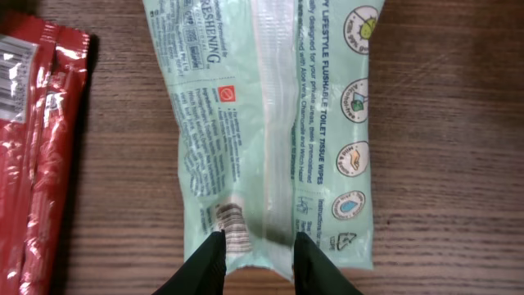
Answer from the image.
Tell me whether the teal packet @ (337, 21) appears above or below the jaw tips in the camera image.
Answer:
above
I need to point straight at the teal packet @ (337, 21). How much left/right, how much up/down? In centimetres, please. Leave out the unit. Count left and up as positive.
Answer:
(-2.5, +7.2)
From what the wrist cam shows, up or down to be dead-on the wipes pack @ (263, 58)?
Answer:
up
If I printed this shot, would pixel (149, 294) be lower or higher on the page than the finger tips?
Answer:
lower
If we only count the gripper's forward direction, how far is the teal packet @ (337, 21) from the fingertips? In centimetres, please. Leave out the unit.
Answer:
2.3
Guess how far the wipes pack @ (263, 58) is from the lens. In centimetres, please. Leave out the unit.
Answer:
9.1
